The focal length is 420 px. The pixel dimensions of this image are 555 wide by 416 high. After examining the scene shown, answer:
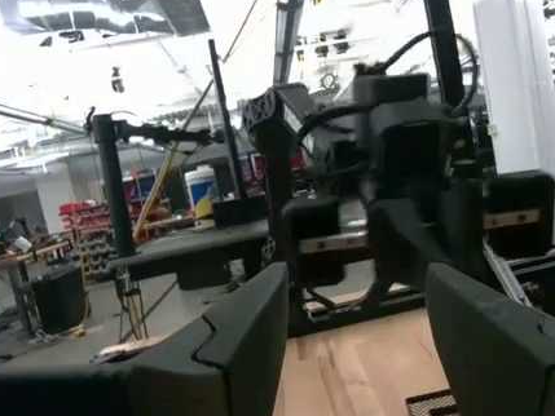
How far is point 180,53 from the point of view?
4206mm

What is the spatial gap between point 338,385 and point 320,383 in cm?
2.6

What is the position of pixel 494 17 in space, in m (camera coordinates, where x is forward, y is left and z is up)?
(3.040, -1.666, 1.467)

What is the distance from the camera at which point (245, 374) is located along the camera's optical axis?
2.62 inches

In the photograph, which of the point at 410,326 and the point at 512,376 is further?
the point at 410,326

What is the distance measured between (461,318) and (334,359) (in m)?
0.514

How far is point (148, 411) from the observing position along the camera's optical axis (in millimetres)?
38

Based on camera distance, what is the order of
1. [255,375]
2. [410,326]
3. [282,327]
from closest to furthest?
[255,375] < [282,327] < [410,326]

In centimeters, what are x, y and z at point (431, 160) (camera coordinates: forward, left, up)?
(26.9, -10.2, 3.1)

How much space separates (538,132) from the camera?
305.8cm

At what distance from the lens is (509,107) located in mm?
3119

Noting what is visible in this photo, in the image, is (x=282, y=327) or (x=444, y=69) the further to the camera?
(x=444, y=69)

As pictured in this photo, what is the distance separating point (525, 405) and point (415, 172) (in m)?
0.222

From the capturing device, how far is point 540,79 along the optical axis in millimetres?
3055

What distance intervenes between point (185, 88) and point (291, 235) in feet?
13.986

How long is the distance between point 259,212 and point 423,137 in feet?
3.589

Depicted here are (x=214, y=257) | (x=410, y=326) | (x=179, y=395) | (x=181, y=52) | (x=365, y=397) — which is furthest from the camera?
(x=181, y=52)

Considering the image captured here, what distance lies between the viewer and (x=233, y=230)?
1.236 metres

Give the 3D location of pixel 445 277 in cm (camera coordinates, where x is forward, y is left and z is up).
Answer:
(9.2, -3.8, -1.6)

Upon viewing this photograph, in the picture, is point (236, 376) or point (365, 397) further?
point (365, 397)

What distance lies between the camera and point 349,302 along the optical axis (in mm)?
713

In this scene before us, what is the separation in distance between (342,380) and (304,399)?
0.054 metres

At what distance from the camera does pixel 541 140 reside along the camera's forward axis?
3.062 m
